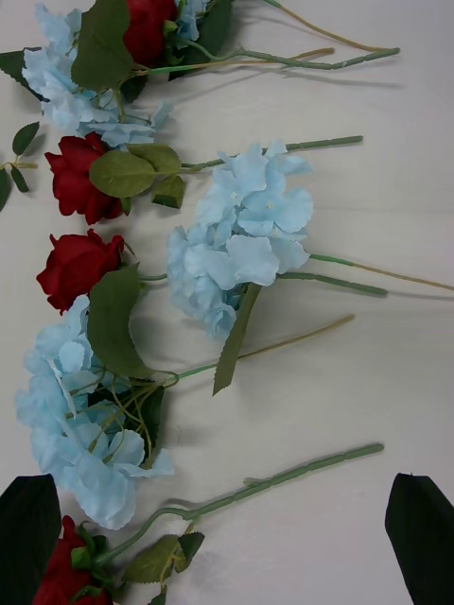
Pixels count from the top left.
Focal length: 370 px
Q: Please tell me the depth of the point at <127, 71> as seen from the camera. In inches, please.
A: 14.8in.
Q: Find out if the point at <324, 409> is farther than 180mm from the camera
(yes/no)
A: Yes.
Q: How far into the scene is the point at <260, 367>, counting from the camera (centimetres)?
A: 33.1cm.
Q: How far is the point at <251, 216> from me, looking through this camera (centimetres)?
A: 25.1cm.
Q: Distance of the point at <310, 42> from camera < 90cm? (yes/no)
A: Yes.
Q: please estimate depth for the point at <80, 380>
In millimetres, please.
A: 276mm.
